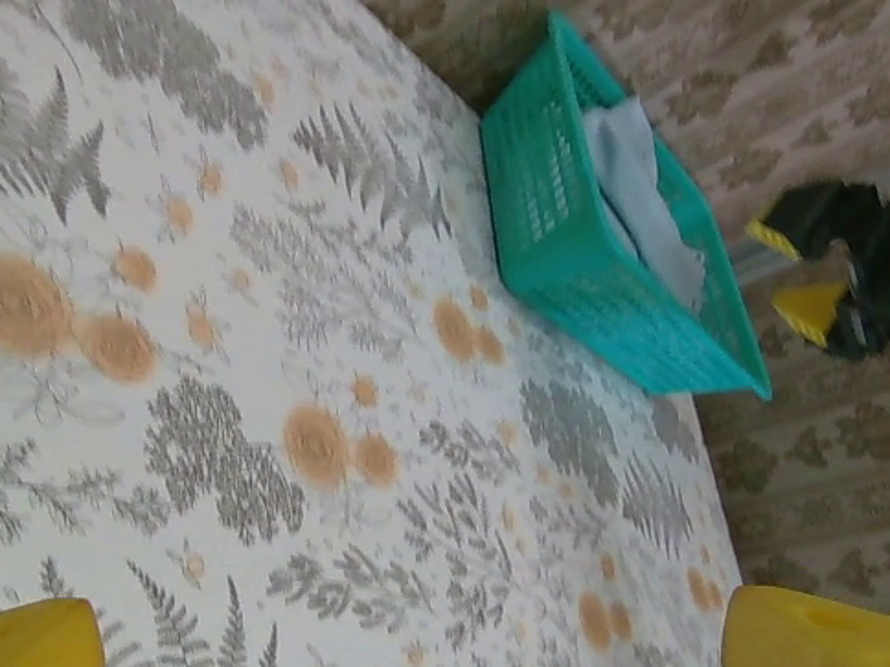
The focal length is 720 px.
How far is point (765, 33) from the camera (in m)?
0.641
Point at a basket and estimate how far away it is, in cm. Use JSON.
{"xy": [591, 236], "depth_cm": 49.0}
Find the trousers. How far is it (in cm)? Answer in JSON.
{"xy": [646, 190], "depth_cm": 58.0}
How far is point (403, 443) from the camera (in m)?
0.398
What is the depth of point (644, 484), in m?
0.642
